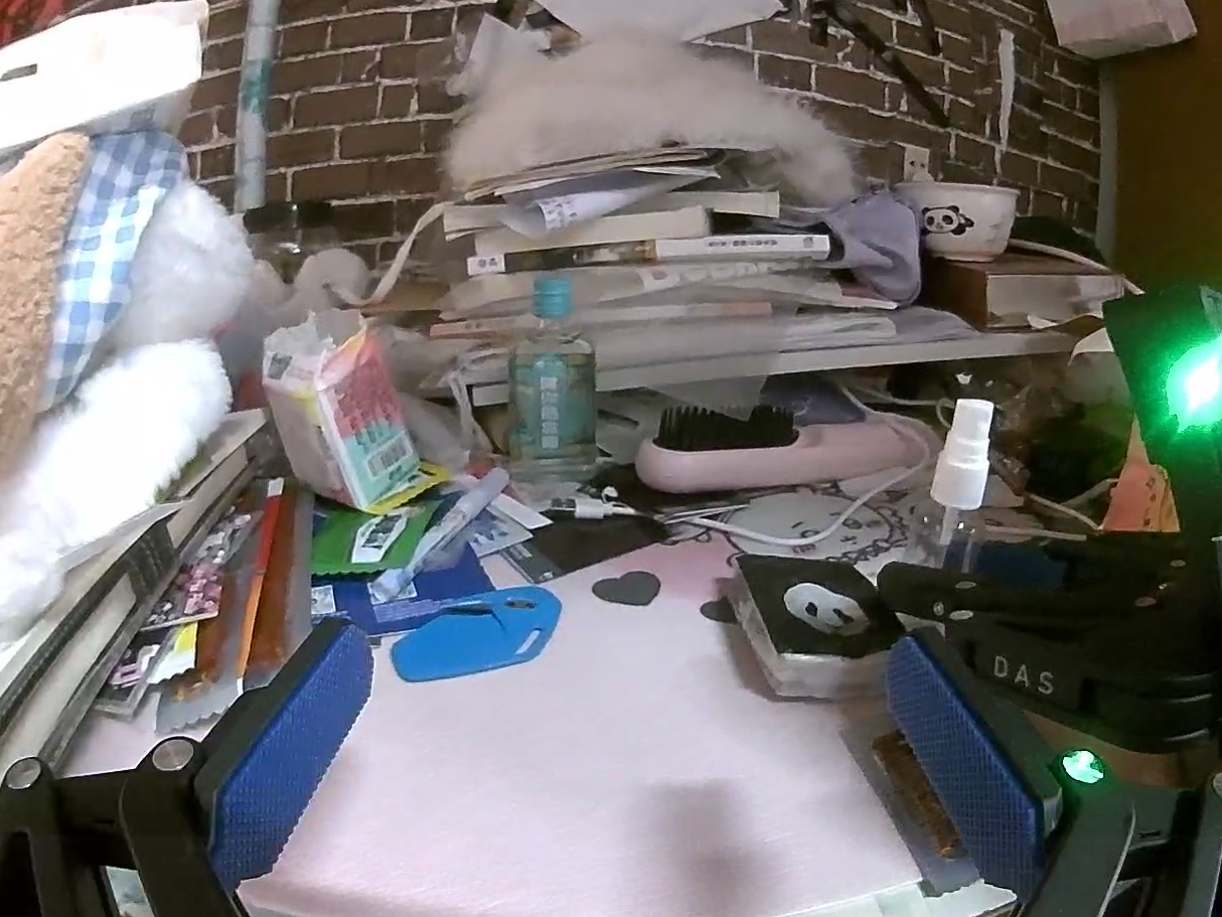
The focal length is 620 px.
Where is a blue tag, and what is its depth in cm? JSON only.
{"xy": [473, 631], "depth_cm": 22.3}
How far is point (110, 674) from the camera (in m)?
0.153
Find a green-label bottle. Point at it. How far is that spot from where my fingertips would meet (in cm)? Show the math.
Where the fingertips would meet: at (621, 612), depth ≈ 13.1 cm
Green-label bottle: at (554, 390), depth ≈ 34.8 cm
Forward = object depth - fingertip depth = 34.8 - 13.1 = 21.7 cm
Right of the fingertips ≈ -3.8 cm
Down from the fingertips ≈ -6.9 cm
Total distance = √(forward² + right² + down²) = √(21.7² + (-3.8)² + (-6.9)²) = 23.1 cm
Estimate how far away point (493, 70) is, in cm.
50.3
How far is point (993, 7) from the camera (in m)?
0.595
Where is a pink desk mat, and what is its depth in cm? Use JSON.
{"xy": [584, 772], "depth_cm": 16.5}
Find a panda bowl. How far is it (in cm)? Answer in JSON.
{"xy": [966, 218], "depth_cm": 41.3}
